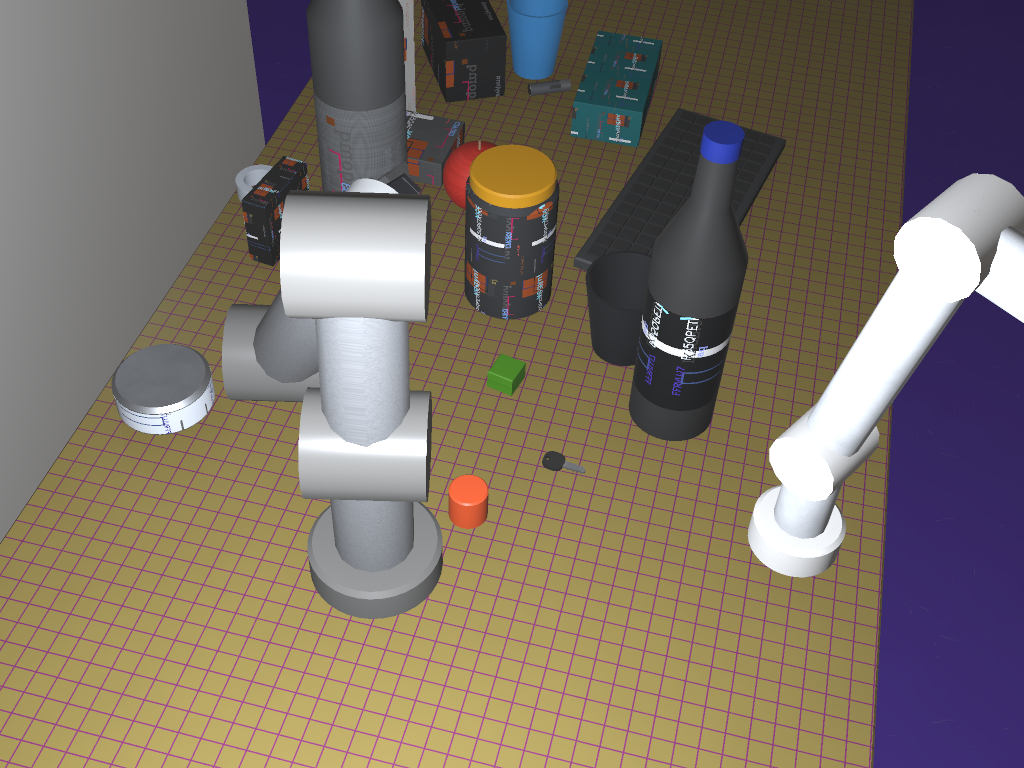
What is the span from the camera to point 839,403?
86.7cm

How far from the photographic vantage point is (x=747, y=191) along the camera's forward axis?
1323mm

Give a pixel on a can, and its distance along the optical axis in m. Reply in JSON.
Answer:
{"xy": [163, 389], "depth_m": 1.066}

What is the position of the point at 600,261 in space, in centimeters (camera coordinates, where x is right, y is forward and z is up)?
(8.1, 113.6, 11.3)

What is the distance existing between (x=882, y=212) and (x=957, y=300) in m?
0.622

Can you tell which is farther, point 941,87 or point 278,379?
point 941,87

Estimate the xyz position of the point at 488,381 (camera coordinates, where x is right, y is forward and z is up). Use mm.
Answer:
(-21, 1124, 2)

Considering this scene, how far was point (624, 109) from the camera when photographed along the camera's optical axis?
136.3 cm

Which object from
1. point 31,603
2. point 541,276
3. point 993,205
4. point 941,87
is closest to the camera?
point 993,205

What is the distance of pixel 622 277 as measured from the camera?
1.159 metres

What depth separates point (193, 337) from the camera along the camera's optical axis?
116.0 centimetres

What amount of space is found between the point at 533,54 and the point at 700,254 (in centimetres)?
59.0

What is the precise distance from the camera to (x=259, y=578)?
0.979 m

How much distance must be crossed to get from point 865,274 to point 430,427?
571 mm

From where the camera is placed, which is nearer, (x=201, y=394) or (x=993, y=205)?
(x=993, y=205)

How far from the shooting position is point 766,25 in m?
1.587

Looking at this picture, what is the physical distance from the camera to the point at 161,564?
984mm

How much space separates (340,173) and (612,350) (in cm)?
32.3
